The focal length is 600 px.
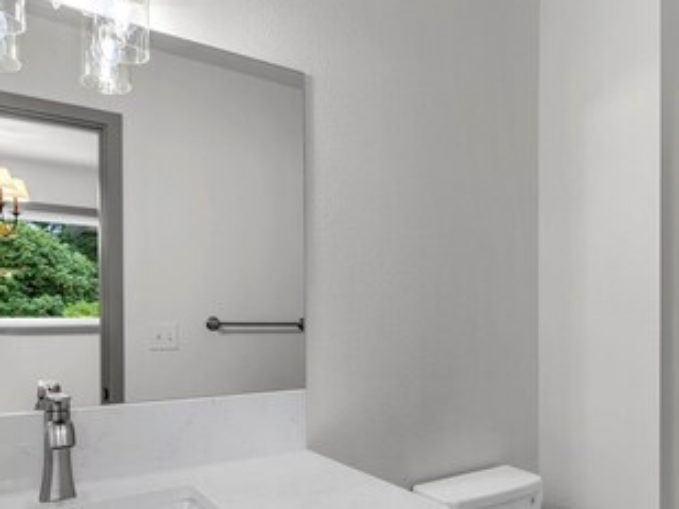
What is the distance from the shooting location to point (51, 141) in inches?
50.4

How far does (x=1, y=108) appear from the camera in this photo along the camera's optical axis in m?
1.25

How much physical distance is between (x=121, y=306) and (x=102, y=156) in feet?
1.00

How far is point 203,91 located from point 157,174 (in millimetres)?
222

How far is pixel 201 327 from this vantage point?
4.58ft

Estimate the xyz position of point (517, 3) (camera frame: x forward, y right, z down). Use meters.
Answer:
(2.04, 0.60, -0.82)

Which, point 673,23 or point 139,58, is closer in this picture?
point 139,58

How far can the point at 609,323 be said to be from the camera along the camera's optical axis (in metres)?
1.71

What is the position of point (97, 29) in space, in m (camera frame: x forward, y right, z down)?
(1.33, -0.46, -0.43)

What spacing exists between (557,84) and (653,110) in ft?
1.29

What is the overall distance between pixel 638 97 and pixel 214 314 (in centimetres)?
132

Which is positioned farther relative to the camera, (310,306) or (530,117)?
(530,117)

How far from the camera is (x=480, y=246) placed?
1852 millimetres

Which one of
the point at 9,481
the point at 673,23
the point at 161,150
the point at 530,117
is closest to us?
the point at 9,481

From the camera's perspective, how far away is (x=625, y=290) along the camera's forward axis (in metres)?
1.68

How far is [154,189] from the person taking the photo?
1.39m

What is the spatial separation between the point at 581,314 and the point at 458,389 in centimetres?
47

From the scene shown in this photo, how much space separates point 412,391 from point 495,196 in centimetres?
69

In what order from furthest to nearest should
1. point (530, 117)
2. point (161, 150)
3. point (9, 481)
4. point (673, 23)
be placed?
point (530, 117)
point (673, 23)
point (161, 150)
point (9, 481)

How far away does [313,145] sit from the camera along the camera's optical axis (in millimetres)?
1563

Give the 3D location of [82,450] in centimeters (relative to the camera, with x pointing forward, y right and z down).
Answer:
(121, -50, 39)

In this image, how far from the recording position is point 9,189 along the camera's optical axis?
1236 mm

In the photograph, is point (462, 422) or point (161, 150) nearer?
point (161, 150)
